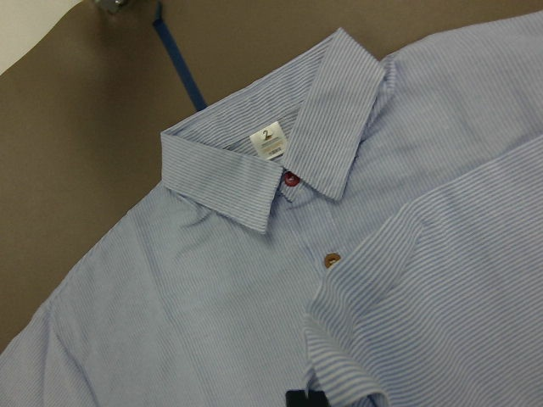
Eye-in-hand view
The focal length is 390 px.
1. Pixel (446, 286) — depth? A rough figure will do.
It's roughly 259 mm from the lens.
2. Estimate the camera's range to pixel (261, 67). A rough figure will do.
Somewhere near 309 mm.
3. What's the distance to pixel (394, 163) from the camera position? A rough figure will do.
Around 278 mm.
4. Which of pixel (389, 75) and pixel (183, 365) is the camera farther from?
Pixel (183, 365), it's more distant.
5. Give an estimate of the distance between pixel (183, 365) and pixel (394, 163). A rough figure will do.
About 235 mm, straight-line.
6. What's the 3D distance pixel (299, 315) to pixel (389, 75)? A rough figure will do.
Approximately 186 mm.
7. In this picture, how far from the camera is pixel (311, 235)? A rough figure will do.
It's 295 mm away.
8. Please report the distance between the lens and pixel (299, 315). A rough figure will do.
That's 298 mm.
